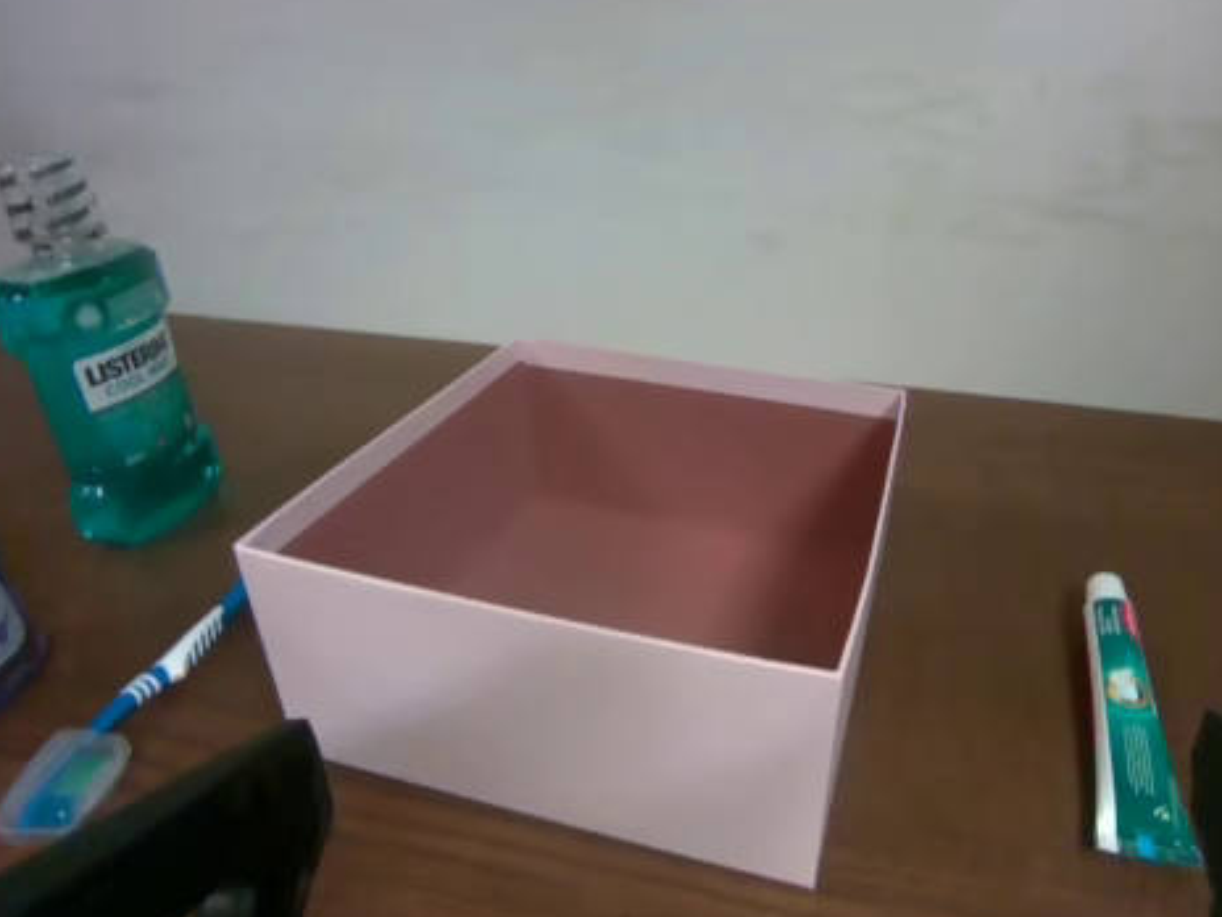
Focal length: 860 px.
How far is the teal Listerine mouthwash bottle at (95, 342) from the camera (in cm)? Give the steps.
Physical size ≈ 17.6 cm
Opposite edges: (23, 160), (170, 527)
Apparent size = √((170 - 23)² + (527 - 160)²) = 395 px
Distance = focal length · physical size / apparent size = 860 · 17.6 / 395 = 38.3 cm
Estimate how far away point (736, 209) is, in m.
0.587
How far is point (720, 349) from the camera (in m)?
0.639
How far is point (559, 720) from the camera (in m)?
0.259
